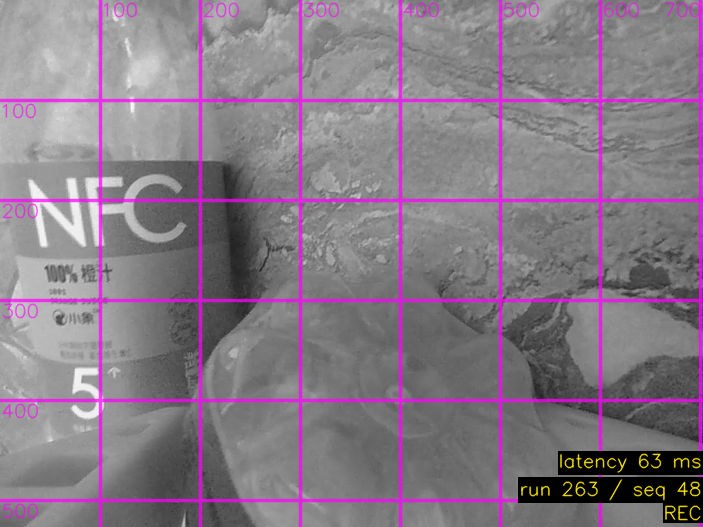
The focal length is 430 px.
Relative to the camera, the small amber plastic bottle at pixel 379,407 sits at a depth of 6.9 cm.
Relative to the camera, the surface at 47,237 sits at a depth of 10.5 cm.
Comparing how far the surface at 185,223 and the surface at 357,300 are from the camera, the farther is the surface at 185,223.
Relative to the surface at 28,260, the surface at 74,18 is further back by 8.5 cm.
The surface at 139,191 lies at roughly 10.6 cm from the camera.
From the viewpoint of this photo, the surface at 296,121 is 11.6 cm away.
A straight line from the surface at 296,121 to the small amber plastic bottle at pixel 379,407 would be 8.0 cm long.
